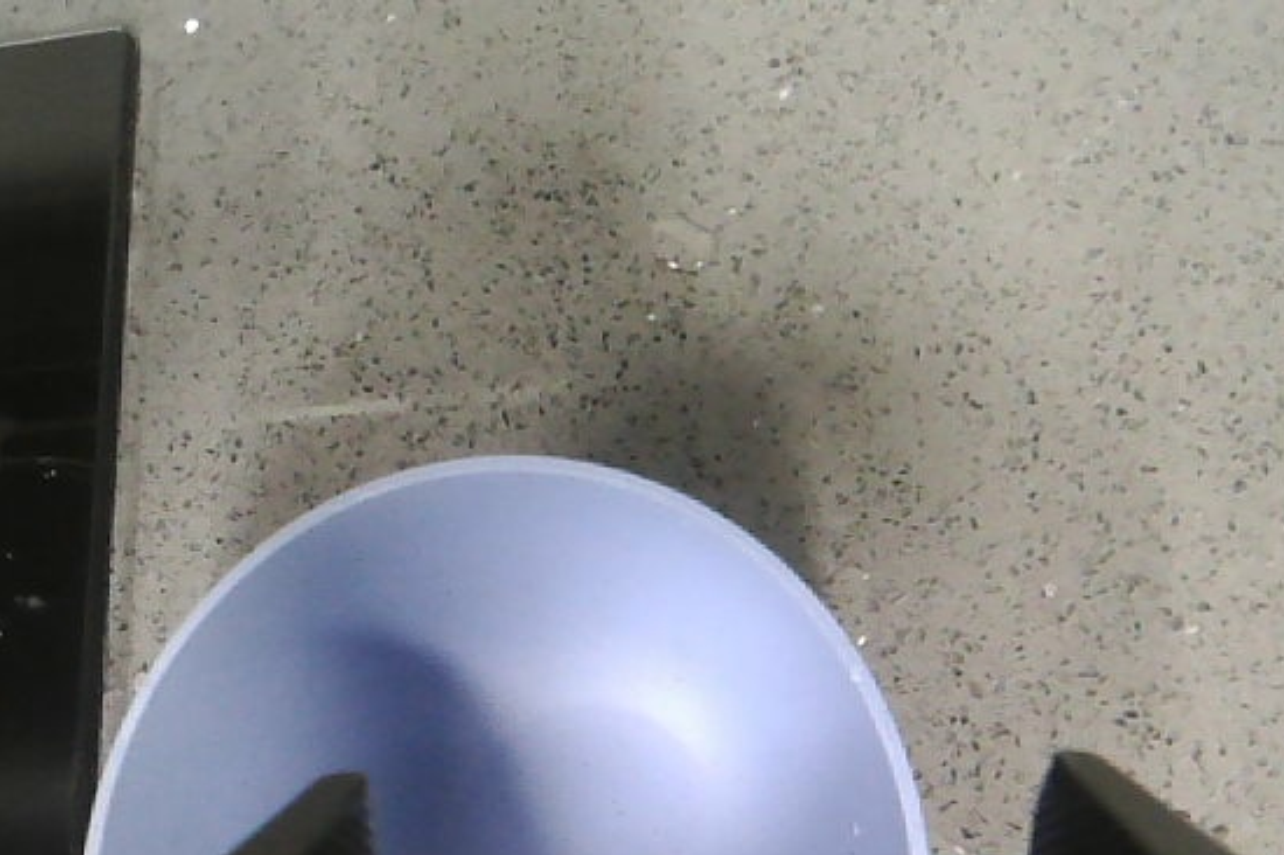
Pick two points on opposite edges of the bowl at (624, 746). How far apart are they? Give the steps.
Physical size ≈ 14.5 cm
Edges: (101, 789), (913, 789)
Size in pixels = 913 - 101 = 812 px
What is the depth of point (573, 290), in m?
0.291
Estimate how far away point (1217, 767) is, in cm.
24.7
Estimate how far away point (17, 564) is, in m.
0.295
